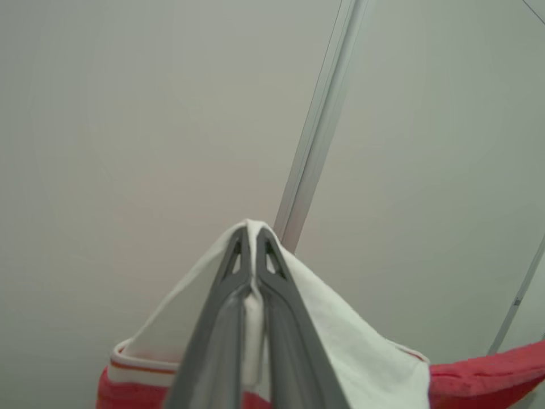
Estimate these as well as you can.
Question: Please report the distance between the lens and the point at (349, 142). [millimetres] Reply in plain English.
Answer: The point at (349, 142) has a depth from the camera of 568 mm.

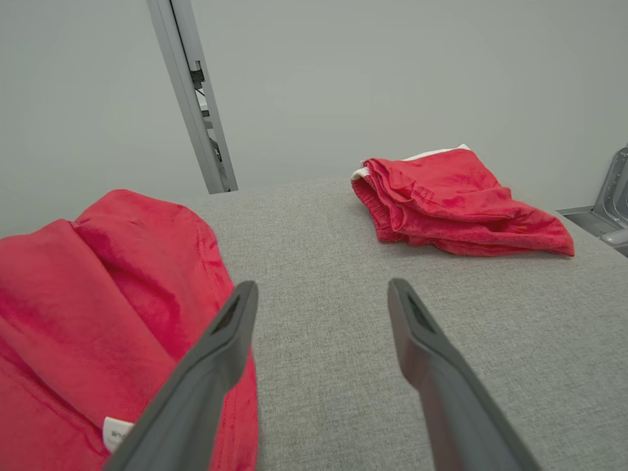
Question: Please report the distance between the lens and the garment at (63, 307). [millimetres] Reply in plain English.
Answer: The garment at (63, 307) has a depth from the camera of 202 mm.

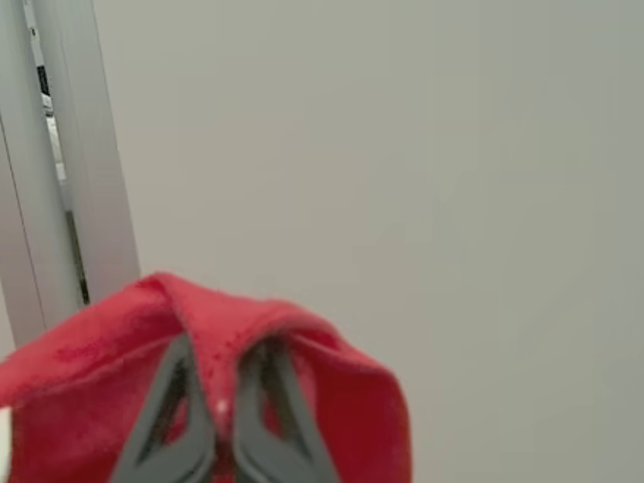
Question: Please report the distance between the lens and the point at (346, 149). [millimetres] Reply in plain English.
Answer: The point at (346, 149) has a depth from the camera of 355 mm.

